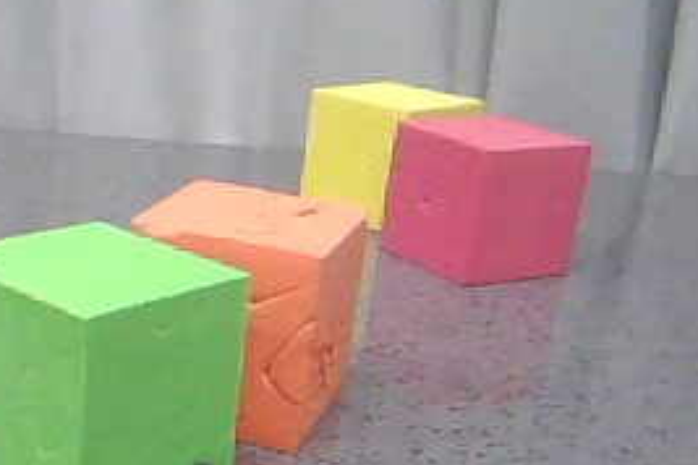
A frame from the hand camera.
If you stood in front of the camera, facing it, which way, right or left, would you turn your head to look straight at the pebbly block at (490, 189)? left
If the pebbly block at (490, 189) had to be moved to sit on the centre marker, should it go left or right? left
